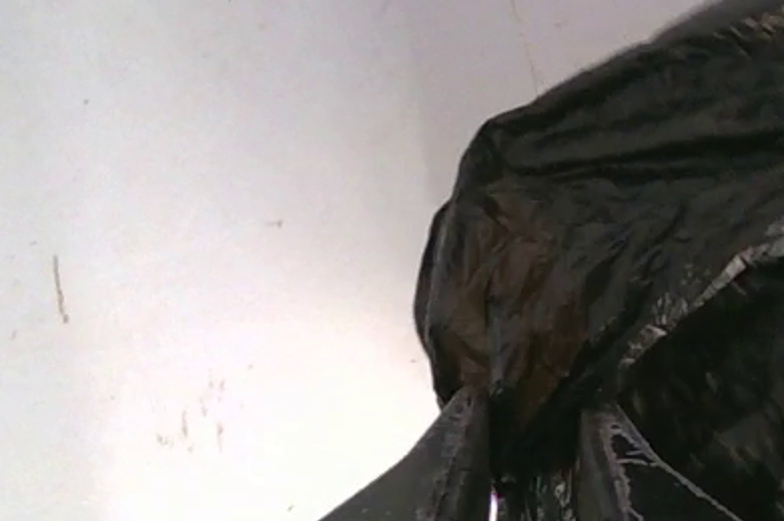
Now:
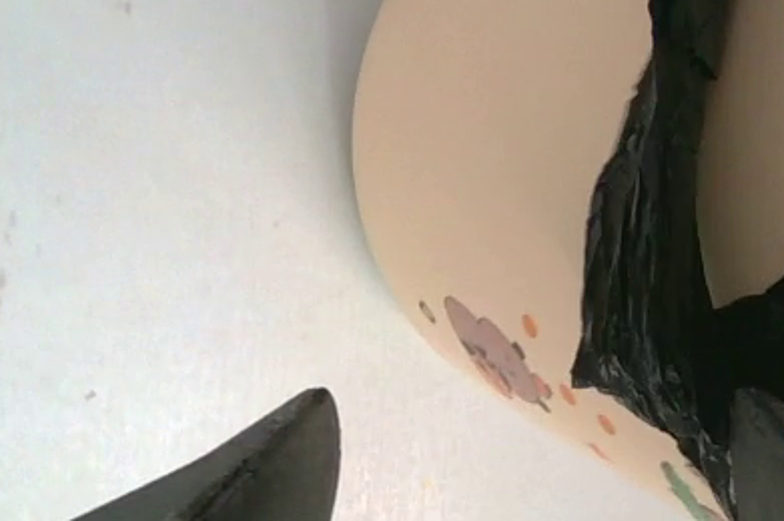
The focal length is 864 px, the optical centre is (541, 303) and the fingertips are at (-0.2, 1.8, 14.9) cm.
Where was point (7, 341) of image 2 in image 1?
[230, 468]
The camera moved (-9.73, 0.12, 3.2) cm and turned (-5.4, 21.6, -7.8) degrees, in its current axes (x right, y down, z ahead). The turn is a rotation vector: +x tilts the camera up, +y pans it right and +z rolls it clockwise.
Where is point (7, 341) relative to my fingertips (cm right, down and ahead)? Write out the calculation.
Match in image 1: (230, 468)
Lens distortion: small
Corrected for the turn = (230, 468) rotated by (5.4, -21.6, 7.8) degrees = (-233, 335)
Parallax in x = -233 - 7 = -240 px
Pixels from centre = -233 - 541 = -774 px
Depth = (focal length * move right - pixels from centre * move ahead) / parallax = (864 * (-9.73) - (-774) * 3.2) / (-240) = (-8406.72 - (-2476.8)) / (-240) = -5929.92 / (-240) = 24.7 cm
Right of the camera = (x - centre x) * depth / focal length = (7 - 541) * 24.7 / 864 = -15.3 cm
Down from the camera = (y - centre y) * depth / focal length = (341 - 303) * 24.7 / 864 = 1.1 cm
From the fingertips = (right, down, depth) - fingertips = (-15.3, 1.1, 24.7) - (-0.2, 1.8, 14.9) = (-15.1, -0.7, 9.8) cm
If I closed now, would that point be between the fingertips? no
